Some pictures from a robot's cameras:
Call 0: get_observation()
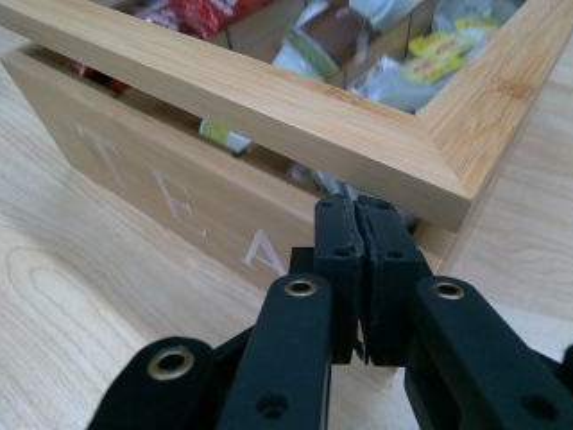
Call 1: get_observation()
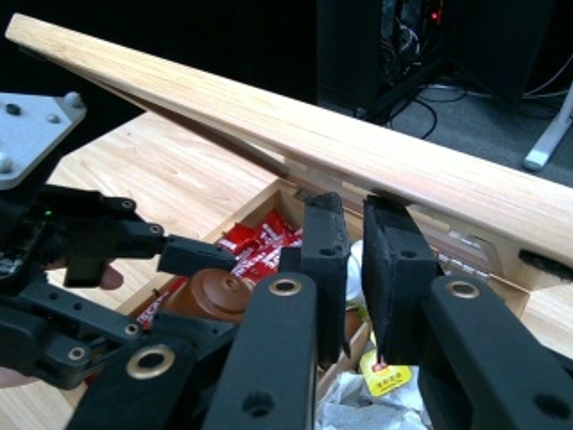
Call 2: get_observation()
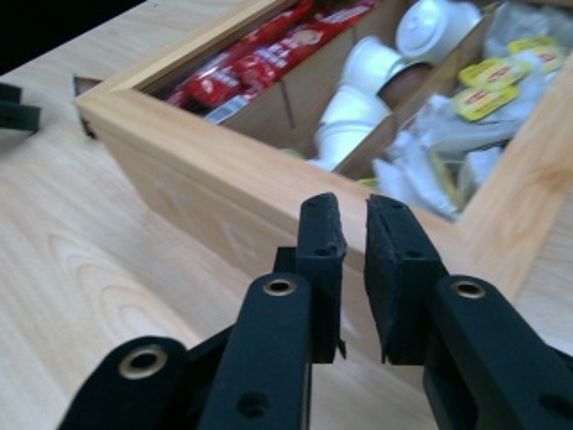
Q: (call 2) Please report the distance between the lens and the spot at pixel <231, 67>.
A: 23.0 cm
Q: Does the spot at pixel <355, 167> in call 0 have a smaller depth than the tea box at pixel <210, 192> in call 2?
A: Yes
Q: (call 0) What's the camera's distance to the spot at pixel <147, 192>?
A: 20.0 cm
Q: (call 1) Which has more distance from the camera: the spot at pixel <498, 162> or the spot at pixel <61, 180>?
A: The spot at pixel <498, 162>
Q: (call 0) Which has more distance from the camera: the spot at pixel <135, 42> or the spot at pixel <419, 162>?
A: The spot at pixel <135, 42>
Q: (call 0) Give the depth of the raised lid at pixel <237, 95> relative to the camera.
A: 10.2 cm
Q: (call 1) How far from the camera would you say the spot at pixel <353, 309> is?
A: 28.2 cm
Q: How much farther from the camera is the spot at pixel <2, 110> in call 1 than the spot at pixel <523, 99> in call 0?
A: 3.9 cm
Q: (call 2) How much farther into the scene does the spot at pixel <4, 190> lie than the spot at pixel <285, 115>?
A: 10.9 cm
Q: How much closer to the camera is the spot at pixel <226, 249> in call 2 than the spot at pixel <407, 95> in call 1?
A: 151.2 cm
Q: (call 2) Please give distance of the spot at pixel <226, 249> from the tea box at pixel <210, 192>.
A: 5.6 cm
